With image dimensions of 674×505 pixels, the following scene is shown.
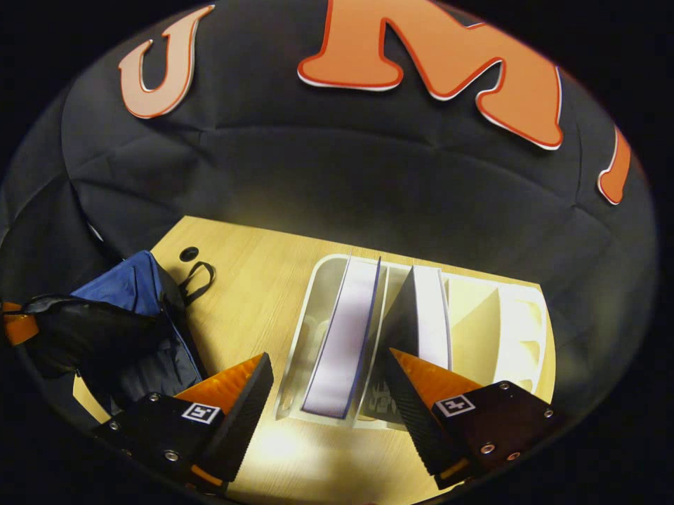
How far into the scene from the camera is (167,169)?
36.4 centimetres

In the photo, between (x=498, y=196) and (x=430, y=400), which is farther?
(x=498, y=196)

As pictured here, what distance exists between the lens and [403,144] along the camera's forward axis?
258mm

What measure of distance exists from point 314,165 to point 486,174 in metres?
0.26

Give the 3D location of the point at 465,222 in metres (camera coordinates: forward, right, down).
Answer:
(0.356, 0.235, -0.062)

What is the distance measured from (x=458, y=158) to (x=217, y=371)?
52.9 centimetres

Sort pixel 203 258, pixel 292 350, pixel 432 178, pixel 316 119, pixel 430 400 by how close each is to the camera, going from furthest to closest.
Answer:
pixel 203 258 > pixel 432 178 > pixel 316 119 > pixel 292 350 > pixel 430 400

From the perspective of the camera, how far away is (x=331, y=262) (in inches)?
10.34

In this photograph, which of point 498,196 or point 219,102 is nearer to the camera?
point 219,102

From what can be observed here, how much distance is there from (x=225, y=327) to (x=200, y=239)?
0.30 m

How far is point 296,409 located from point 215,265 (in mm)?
382

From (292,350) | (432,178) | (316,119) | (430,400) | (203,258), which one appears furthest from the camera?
(203,258)

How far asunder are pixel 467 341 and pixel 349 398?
10.59 inches

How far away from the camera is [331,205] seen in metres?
0.41

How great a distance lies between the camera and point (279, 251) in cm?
50.8

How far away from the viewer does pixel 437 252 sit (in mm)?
471

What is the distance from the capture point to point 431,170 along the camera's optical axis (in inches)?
11.20

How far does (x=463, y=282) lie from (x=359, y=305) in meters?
0.18

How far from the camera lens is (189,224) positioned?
0.56 meters

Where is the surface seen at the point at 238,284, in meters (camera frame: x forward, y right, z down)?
(0.430, -0.204, 0.075)

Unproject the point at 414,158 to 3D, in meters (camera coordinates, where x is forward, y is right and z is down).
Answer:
(0.274, 0.110, -0.148)

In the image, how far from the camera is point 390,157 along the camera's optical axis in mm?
283

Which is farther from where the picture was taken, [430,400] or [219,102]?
[219,102]
